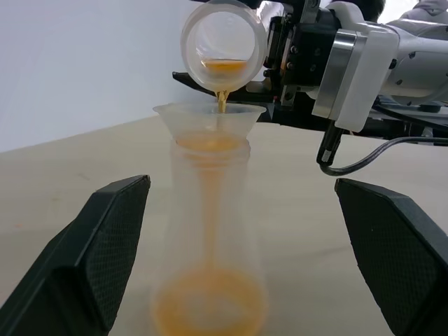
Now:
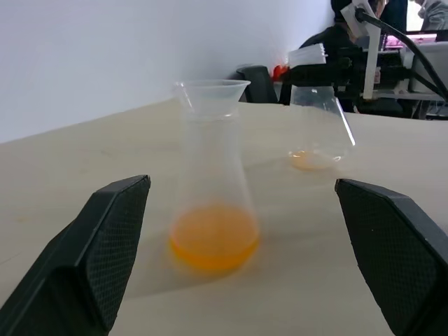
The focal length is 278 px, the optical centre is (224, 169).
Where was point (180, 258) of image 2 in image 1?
[165, 326]
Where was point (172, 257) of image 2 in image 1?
[154, 324]
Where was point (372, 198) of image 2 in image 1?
on the gripper
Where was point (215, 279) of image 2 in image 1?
out of view
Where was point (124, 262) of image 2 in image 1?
on the gripper
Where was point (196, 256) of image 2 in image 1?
[184, 324]
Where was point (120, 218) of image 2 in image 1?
on the gripper
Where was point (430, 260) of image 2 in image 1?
on the gripper
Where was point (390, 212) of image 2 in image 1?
on the gripper
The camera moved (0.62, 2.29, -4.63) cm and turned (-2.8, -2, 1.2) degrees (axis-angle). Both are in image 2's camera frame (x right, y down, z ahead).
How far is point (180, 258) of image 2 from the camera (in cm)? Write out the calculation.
Match in image 1: (165, 326)
Lens distortion: small
With the camera's turn undone = (165, 326) rotated by (2.8, 2, -1.2) degrees = (179, 309)
Parallax in y = 309 − 258 = 51 px
Pixels from centre = 309 − 169 = 140 px
Depth = (focal length × move down − pixels from centre × move ahead) ÷ parallax = (278 × 2.29 − 140 × (-4.63)) ÷ 51 = (636.62 − (-648.2)) ÷ 51 = 1284.82 ÷ 51 = 25.2 cm
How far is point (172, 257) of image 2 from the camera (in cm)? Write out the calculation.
Match in image 1: (154, 324)
Lens distortion: small
With the camera's turn undone = (154, 324) rotated by (2.8, 2, -1.2) degrees = (169, 307)
Parallax in y = 307 − 257 = 50 px
Pixels from centre = 307 − 169 = 138 px
Depth = (focal length × move down − pixels from centre × move ahead) ÷ parallax = (278 × 2.29 − 138 × (-4.63)) ÷ 50 = (636.62 − (-638.94)) ÷ 50 = 1275.56 ÷ 50 = 25.5 cm
